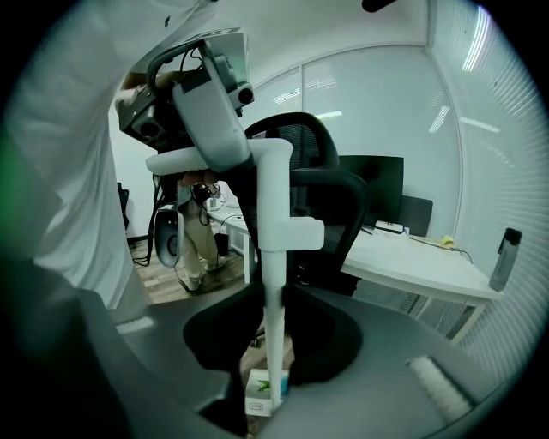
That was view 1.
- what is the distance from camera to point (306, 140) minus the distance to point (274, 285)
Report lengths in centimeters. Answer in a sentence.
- Point (306, 140) is 21.7 cm farther back.
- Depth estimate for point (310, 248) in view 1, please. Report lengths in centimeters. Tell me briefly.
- Roughly 9.1 cm.
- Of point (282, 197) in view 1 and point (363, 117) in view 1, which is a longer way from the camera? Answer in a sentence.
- The more distant is point (363, 117) in view 1.
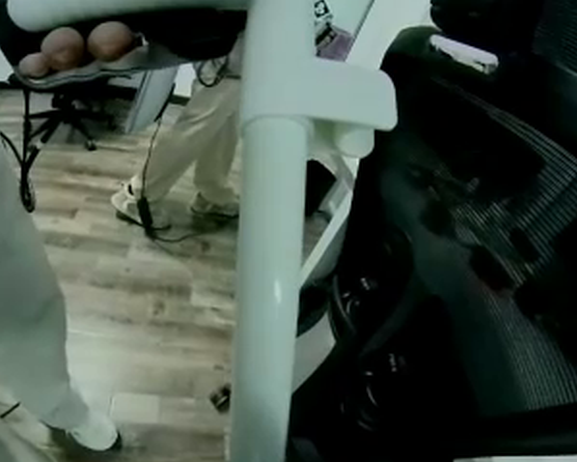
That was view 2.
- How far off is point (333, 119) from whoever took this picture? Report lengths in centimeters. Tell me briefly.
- Somewhere near 10.5 cm.
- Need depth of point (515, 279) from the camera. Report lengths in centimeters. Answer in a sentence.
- I'd say 21.6 cm.
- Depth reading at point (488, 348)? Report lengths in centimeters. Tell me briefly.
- Maybe 23.6 cm.
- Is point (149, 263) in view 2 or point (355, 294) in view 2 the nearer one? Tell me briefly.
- Point (355, 294) in view 2, by the look of it.
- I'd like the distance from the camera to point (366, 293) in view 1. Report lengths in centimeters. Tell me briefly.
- Roughly 70.6 cm.
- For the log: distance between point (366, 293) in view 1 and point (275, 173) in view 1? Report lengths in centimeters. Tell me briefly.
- Just about 104.6 cm.
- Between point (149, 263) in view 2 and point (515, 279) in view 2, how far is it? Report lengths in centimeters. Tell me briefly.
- Approximately 131.6 cm.
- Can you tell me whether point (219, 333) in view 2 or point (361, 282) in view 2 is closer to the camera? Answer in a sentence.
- It's point (361, 282) in view 2.
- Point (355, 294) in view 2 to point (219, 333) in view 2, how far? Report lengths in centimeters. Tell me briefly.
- 75.6 cm
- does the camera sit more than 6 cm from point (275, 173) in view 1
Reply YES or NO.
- YES.
